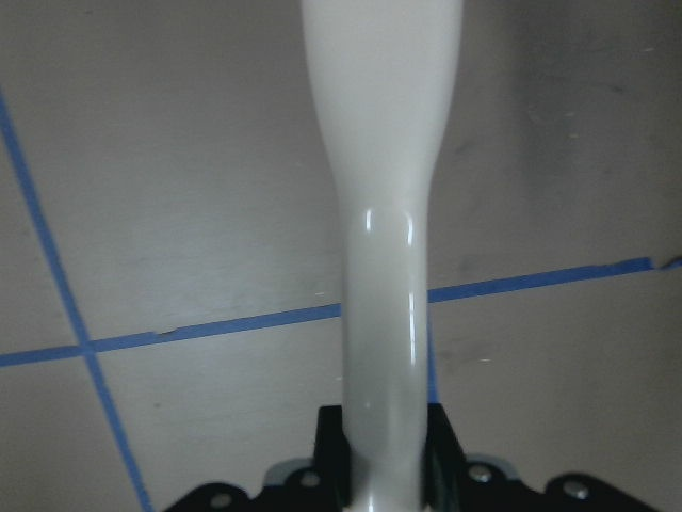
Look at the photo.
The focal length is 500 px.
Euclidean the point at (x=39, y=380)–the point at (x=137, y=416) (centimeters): 8
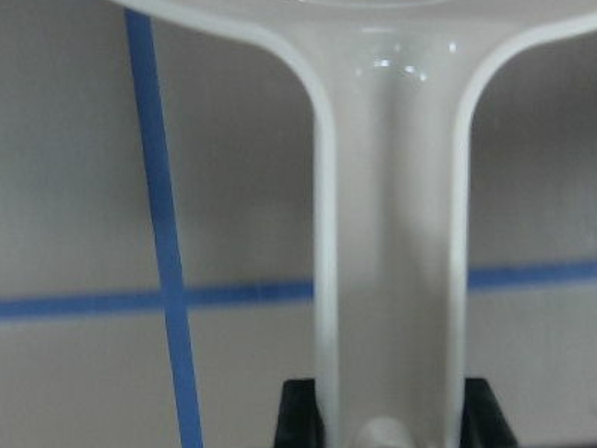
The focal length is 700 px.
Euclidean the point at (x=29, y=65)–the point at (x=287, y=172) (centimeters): 11
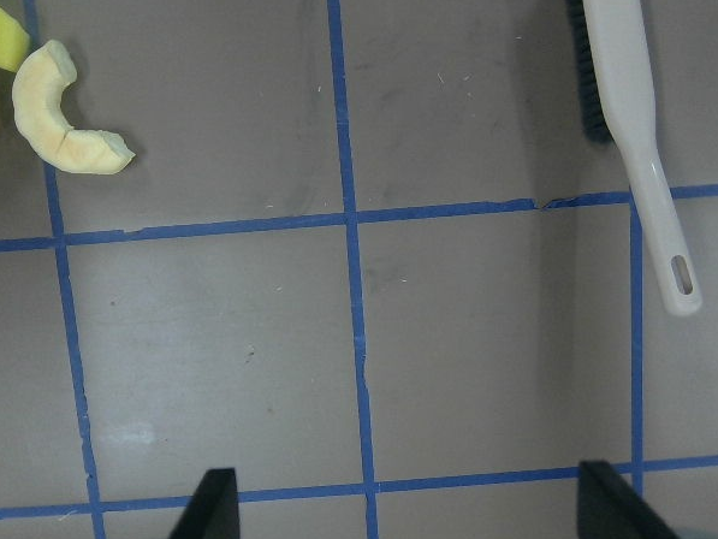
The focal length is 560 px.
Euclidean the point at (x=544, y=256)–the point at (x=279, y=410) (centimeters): 26
